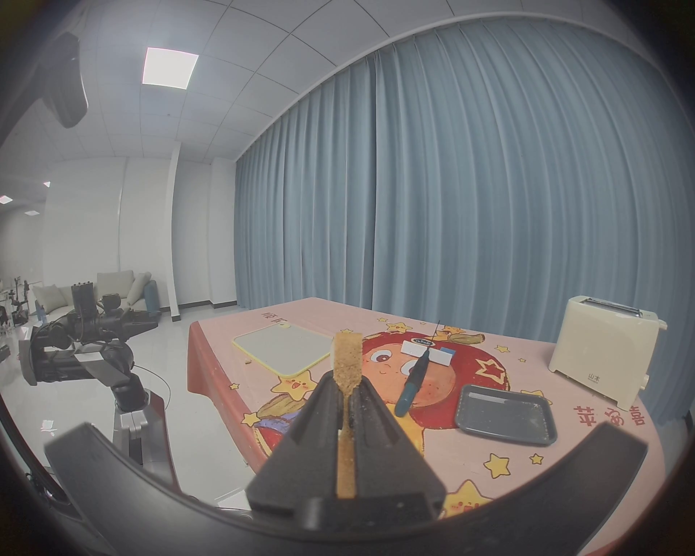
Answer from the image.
Prompt: Distance, the spot at (377, 106) to the spot at (369, 192)?
Options: 0.71 m | 1.39 m
Response: 0.71 m

Prompt: Distance, the spot at (206, 152) to the spot at (442, 303)?
Options: 2.11 m | 17.70 m | 8.71 m | 4.28 m
Response: 4.28 m

Prompt: Distance, the spot at (245, 162) to the spot at (179, 230)?
Options: 3.24 m | 1.74 m | 6.01 m
Response: 1.74 m

